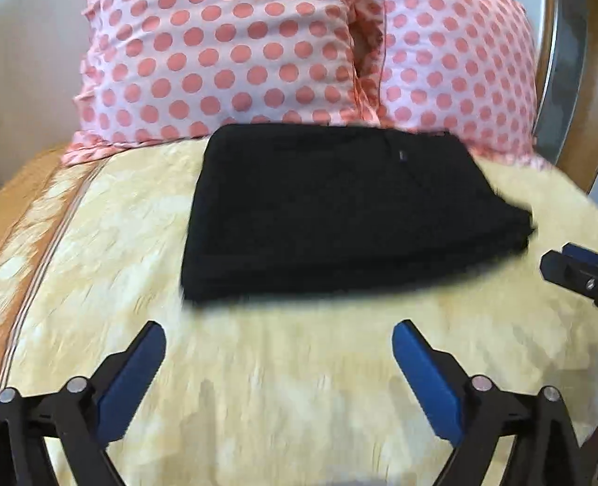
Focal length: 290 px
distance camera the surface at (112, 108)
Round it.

32 cm.

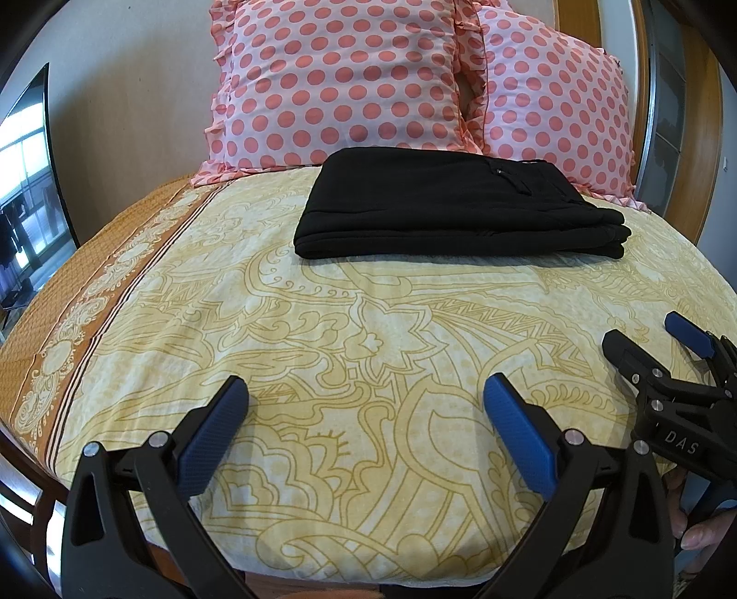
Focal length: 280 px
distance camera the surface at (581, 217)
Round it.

19 cm.

